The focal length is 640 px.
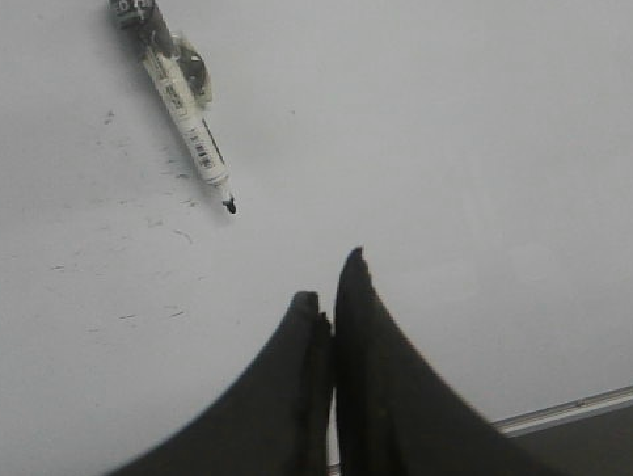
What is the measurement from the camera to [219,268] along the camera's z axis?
0.405m

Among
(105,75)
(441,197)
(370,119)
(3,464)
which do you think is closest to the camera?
(105,75)

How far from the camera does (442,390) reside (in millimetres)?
84

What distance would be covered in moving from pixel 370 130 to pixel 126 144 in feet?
0.460

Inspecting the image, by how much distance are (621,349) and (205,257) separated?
304 millimetres

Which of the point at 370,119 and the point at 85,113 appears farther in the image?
the point at 370,119

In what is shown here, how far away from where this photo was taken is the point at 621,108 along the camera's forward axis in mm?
398

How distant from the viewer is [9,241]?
378mm

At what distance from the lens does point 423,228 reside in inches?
16.32

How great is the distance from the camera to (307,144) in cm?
38.0

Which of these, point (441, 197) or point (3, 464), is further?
point (3, 464)

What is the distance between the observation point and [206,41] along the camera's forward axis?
0.346 meters

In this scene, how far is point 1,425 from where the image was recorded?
429mm

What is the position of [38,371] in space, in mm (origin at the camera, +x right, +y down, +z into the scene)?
(-172, 82, 417)

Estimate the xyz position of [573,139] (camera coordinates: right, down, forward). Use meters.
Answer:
(0.163, -0.062, 0.403)

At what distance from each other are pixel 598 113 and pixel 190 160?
0.829 feet

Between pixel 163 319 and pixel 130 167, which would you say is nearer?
pixel 130 167

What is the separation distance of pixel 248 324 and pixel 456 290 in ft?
0.461

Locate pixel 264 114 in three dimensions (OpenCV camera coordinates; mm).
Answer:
(-30, -71, 368)

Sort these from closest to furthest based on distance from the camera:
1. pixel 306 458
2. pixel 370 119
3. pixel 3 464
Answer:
pixel 306 458, pixel 370 119, pixel 3 464

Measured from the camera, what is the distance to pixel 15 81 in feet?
1.116

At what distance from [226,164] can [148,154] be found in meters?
0.043

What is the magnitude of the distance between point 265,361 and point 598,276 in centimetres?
40.3
